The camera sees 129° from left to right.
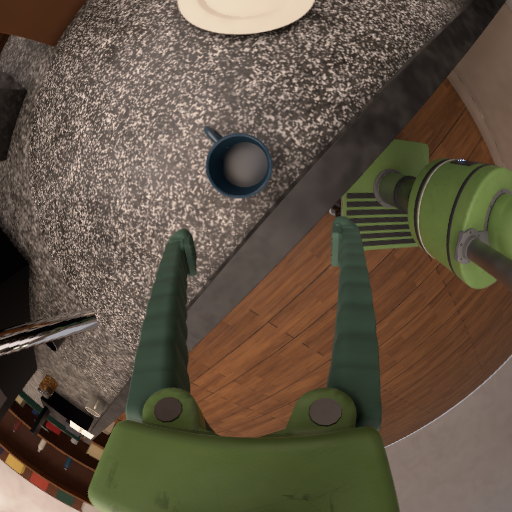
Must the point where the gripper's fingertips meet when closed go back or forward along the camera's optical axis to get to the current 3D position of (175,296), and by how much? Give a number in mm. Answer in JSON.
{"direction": "back", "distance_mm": 109}

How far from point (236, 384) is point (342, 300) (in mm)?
2773

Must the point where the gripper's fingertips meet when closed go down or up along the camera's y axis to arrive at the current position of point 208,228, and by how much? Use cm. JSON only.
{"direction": "up", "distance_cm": 3.5}

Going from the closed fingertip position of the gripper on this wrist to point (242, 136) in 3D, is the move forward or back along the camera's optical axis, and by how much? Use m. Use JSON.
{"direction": "forward", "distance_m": 0.037}

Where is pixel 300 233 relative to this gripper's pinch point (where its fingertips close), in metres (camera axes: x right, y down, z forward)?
(0.067, -0.021, 0.138)

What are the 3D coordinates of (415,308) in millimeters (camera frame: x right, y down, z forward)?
(1616, 532, 1864)

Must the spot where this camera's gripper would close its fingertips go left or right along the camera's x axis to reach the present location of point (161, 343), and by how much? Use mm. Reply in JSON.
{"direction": "left", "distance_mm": 47}

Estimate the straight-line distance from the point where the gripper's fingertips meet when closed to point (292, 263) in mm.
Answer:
1514

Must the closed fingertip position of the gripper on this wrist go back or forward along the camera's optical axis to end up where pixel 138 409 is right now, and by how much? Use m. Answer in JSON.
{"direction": "back", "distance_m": 0.178}

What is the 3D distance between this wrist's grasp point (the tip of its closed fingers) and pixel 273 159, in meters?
0.196

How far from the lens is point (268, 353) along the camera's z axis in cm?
214.4

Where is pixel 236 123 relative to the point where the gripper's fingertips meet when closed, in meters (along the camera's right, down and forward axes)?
(-0.039, -0.206, 0.104)

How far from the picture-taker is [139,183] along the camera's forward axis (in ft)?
1.261

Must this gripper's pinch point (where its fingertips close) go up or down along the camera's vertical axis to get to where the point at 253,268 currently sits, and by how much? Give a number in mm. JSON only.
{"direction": "down", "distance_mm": 39}

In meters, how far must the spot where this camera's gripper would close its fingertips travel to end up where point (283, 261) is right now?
1.499

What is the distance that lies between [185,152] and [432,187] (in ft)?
2.027

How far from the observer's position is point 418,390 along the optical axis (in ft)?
8.371

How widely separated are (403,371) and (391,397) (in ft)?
2.343

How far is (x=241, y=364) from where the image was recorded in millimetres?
2239

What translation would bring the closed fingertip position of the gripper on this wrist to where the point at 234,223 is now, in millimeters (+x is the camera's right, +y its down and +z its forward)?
(-46, -43, 178)
